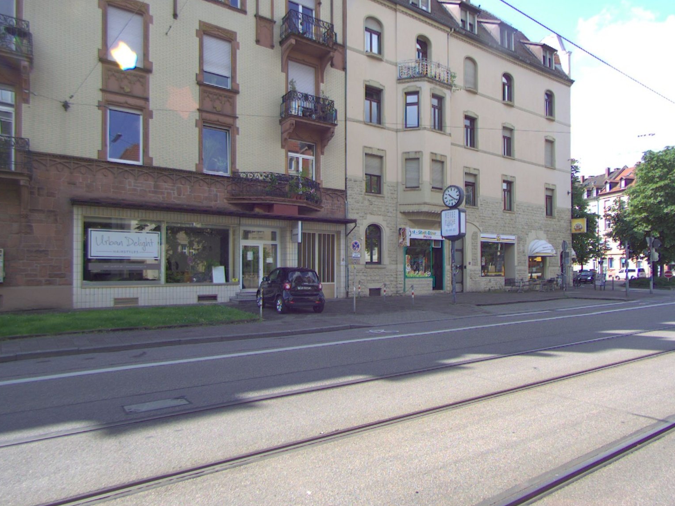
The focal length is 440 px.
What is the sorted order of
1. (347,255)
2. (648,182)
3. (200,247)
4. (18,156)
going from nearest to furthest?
(18,156)
(347,255)
(200,247)
(648,182)

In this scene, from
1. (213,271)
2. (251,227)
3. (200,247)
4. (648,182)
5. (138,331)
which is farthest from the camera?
(648,182)

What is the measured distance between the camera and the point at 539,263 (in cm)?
3158

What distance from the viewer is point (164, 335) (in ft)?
32.5

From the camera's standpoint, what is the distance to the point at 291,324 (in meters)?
12.2

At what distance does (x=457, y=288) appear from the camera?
85.2 ft

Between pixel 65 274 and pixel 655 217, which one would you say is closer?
pixel 65 274

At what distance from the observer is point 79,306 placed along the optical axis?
14.4 m

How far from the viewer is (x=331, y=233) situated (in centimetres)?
2120

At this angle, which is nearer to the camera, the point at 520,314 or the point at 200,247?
the point at 520,314

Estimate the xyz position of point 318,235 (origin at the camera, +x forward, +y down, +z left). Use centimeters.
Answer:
(2085, -77, 90)

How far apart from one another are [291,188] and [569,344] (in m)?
13.2

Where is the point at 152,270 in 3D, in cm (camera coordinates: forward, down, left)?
(1927, 75, 822)

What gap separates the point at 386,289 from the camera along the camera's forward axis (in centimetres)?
2278

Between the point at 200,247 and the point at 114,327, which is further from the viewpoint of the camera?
the point at 200,247

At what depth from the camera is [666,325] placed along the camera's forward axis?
37.6 ft

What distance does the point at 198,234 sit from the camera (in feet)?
74.8

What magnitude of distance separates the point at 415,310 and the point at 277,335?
728 cm

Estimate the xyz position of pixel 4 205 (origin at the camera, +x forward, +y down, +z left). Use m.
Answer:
(13.80, -1.46, 10.63)

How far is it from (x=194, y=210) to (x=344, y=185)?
752 cm

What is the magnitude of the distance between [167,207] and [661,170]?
157 feet

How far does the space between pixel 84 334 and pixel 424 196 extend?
57.6 feet

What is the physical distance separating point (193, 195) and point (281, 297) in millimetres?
5898
